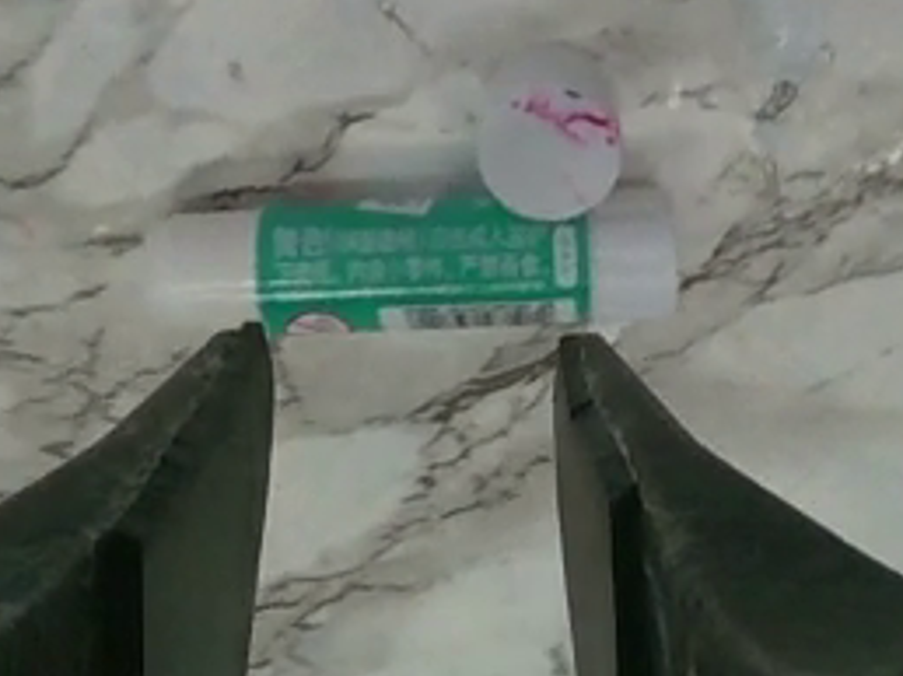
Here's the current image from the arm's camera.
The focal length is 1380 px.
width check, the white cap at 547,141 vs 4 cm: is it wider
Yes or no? No
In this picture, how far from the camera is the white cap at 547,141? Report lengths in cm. 18.7 cm
